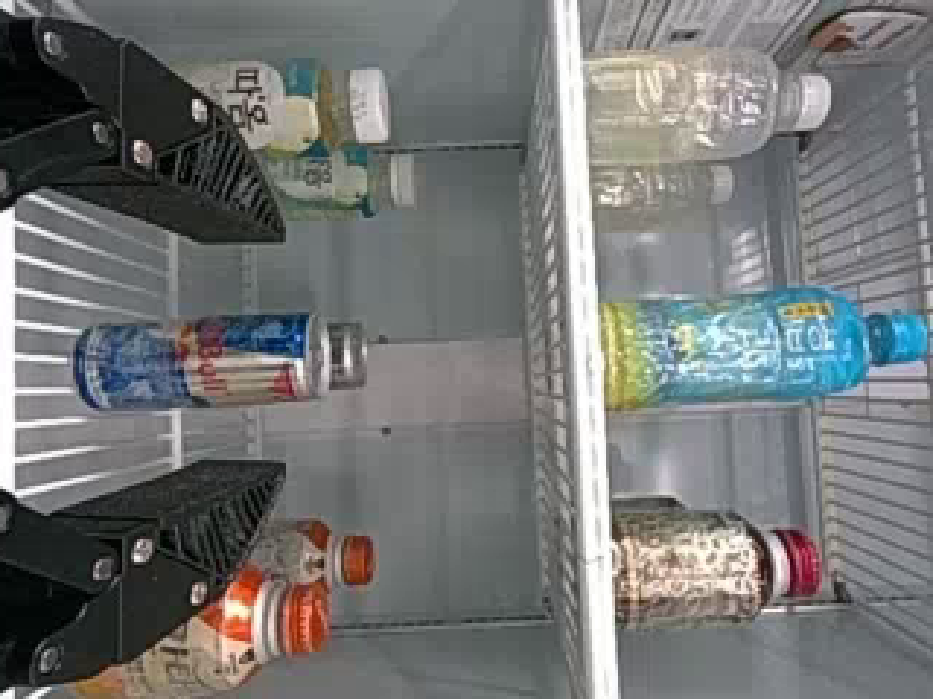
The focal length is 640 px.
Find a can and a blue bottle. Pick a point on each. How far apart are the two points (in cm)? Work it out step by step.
Can: at (220, 359), depth ≈ 35.1 cm
Blue bottle: at (774, 345), depth ≈ 34.4 cm
Difference in the image plane ≈ 30.4 cm
Depth difference = 35.1 − 34.4 = 0.7 cm
Straight-line distance = √(difference in the image plane² + depth difference²) = √(30.4² + 0.7²) = 30.4 cm
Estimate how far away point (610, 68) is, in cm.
34.1
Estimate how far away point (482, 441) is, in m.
0.637
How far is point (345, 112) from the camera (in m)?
0.350
